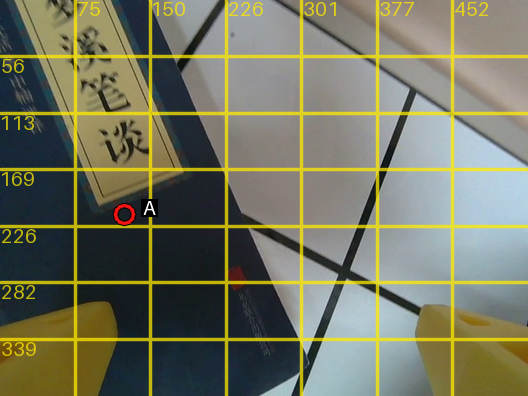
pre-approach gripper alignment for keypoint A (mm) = left 48, up 19
